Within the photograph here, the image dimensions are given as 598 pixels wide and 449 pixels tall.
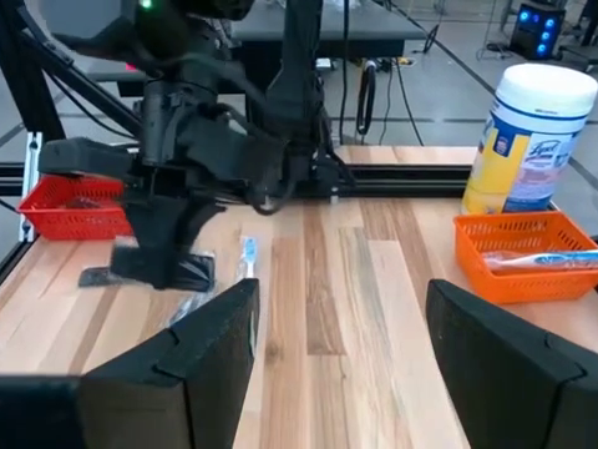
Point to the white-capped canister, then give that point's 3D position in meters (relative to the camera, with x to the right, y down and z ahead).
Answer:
(530,139), at (0.277, -0.102, 0.477)

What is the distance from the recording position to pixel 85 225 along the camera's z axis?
1.734 ft

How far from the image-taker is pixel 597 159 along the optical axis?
8.479 feet

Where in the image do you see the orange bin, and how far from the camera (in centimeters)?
(530, 288), 45.4 centimeters

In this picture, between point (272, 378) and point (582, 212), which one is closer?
point (272, 378)

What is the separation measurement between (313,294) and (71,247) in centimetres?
32.8

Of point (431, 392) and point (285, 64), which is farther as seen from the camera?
point (285, 64)

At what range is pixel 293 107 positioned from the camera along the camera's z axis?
1.758ft

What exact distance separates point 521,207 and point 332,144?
0.282 metres

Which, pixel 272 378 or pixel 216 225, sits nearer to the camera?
pixel 272 378

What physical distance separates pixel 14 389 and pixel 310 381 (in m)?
0.383

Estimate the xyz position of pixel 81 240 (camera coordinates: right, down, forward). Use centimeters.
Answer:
(-29.4, 2.1, 54.8)

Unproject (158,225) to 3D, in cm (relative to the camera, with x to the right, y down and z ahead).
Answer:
(-10.5, 0.0, 30.3)

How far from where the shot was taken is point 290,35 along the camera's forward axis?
1.665 ft

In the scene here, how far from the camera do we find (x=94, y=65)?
0.910 meters

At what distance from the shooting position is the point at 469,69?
12.862 ft

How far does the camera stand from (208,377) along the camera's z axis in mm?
67

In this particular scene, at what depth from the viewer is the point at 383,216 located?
606 millimetres

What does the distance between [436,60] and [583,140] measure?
182.5 cm
